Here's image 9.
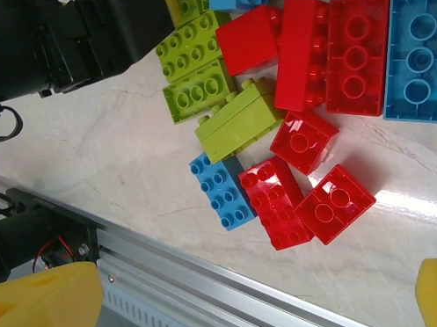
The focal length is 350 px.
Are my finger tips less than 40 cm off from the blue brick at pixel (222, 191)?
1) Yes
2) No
1)
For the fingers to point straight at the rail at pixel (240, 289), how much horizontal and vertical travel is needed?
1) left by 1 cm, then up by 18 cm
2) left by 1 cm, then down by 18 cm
2)
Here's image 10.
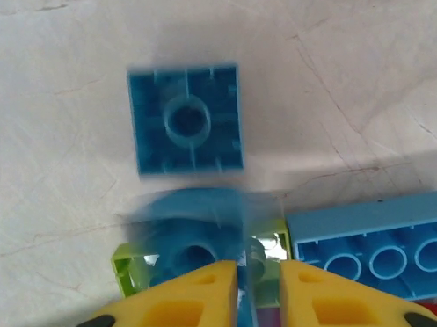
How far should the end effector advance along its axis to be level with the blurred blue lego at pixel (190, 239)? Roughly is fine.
3 cm
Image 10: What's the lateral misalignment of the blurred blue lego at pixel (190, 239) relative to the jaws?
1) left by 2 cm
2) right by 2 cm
1)
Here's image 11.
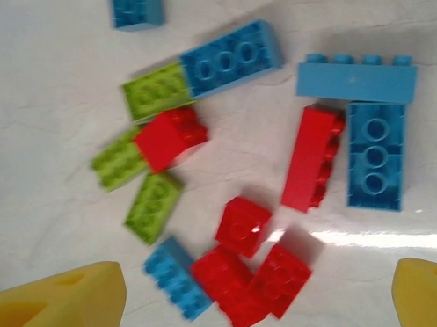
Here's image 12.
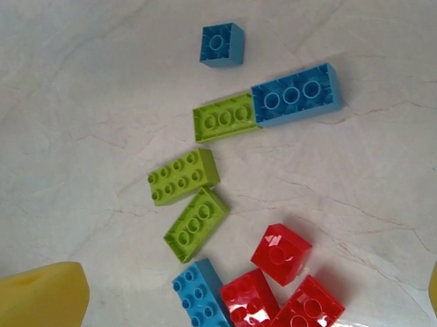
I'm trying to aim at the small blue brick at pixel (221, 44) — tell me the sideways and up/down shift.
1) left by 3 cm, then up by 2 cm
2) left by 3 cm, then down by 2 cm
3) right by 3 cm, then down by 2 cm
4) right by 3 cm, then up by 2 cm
1)
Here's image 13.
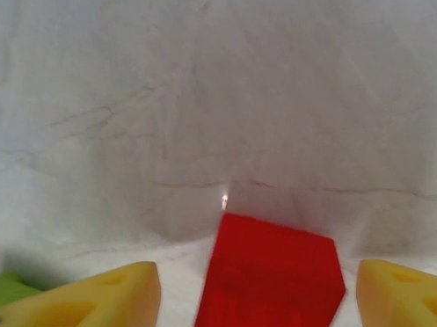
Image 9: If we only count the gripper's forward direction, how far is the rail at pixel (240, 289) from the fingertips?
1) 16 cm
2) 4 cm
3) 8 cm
1)
